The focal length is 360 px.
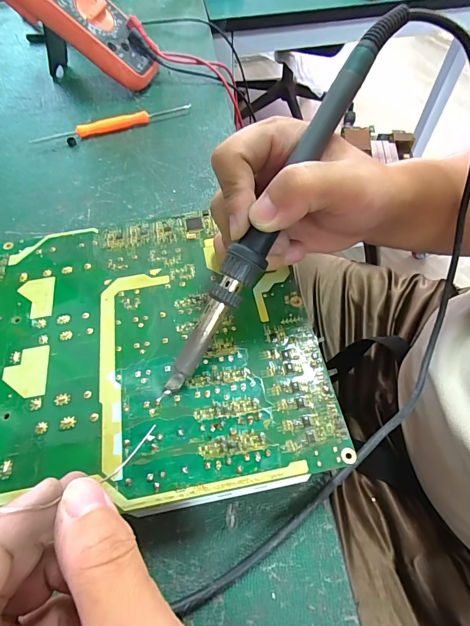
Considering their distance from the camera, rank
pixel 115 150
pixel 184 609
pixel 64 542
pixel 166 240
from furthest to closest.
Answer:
pixel 115 150 → pixel 166 240 → pixel 184 609 → pixel 64 542

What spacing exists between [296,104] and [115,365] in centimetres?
176.7

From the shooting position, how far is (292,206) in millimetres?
174

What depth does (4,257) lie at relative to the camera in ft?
0.87

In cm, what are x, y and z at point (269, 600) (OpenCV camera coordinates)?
(1.7, 14.4, 18.2)

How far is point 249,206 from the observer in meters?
0.19

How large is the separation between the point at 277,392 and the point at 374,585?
0.887 feet

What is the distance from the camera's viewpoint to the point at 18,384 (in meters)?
0.21

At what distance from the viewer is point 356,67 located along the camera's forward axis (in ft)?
0.61

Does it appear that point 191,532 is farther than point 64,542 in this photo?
Yes

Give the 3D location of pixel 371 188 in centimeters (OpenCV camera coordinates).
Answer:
(7.2, -6.5, 19.1)

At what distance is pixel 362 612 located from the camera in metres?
0.33

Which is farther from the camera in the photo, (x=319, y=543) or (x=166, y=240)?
(x=166, y=240)

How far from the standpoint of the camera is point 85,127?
0.39 m

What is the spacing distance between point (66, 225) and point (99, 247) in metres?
0.09

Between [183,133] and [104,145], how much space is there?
85 mm

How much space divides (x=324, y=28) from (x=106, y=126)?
0.46 meters

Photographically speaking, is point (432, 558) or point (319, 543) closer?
point (319, 543)

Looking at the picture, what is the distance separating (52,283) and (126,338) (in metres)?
0.07

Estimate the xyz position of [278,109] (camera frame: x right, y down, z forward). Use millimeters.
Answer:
(193, -916, 1627)

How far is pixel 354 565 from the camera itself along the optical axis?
348mm

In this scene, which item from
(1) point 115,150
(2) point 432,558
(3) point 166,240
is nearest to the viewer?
(3) point 166,240

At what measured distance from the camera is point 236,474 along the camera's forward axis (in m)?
0.18
